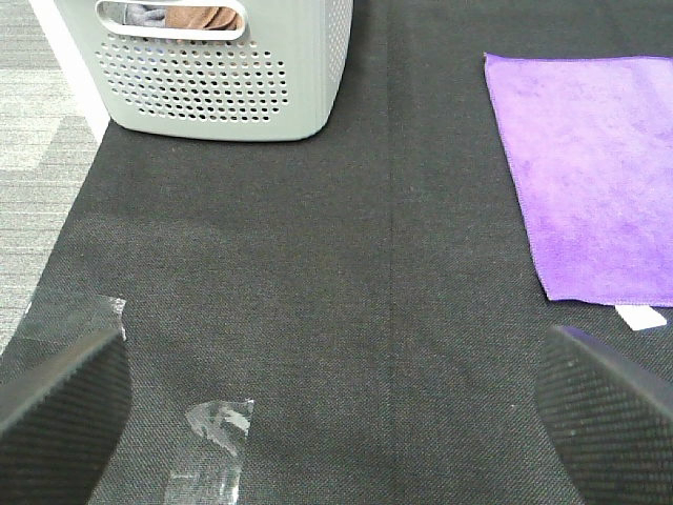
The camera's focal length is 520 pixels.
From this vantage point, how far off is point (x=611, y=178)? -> about 45.3 centimeters
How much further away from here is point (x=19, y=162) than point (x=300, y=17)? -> about 102.7 centimeters
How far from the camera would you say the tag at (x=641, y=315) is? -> about 37.2 centimeters
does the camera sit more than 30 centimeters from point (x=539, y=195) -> yes
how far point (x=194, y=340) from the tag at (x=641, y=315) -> about 31.7 centimeters
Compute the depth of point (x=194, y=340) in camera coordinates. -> about 36.4 centimeters
